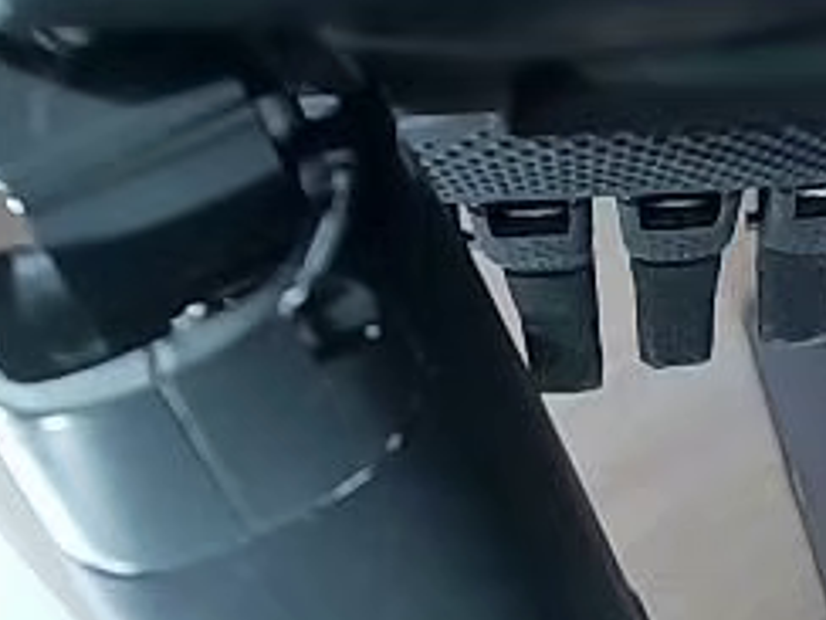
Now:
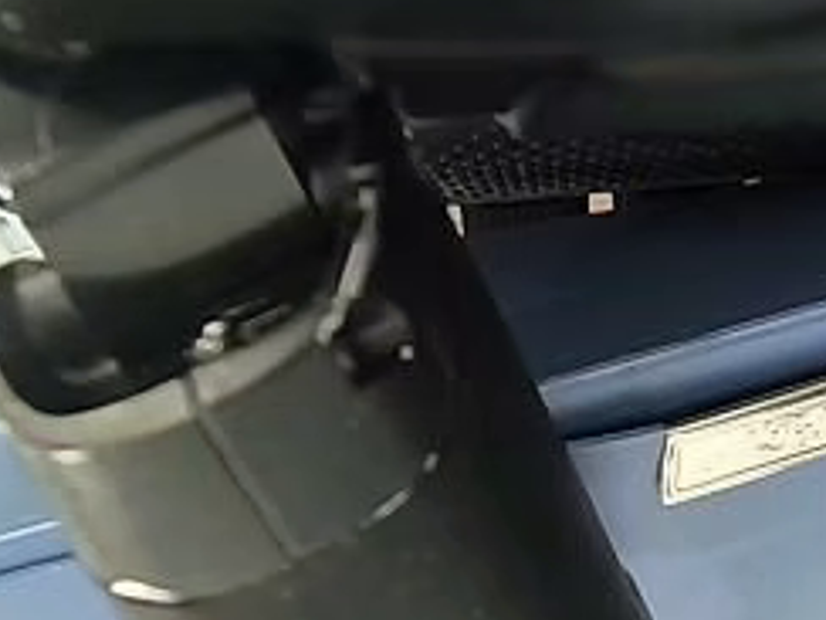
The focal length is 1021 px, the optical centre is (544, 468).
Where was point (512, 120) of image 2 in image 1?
on the gripper
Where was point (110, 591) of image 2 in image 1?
on the gripper
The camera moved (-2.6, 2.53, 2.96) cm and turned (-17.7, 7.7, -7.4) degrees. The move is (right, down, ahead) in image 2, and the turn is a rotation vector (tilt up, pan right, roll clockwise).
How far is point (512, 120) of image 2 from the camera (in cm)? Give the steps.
Same point in image 1: it moves with the camera, so can't triangulate
Estimated depth ≈ 6.7 cm
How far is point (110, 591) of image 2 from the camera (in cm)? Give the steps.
Same point in image 1: it moves with the camera, so can't triangulate
Estimated depth ≈ 5.8 cm
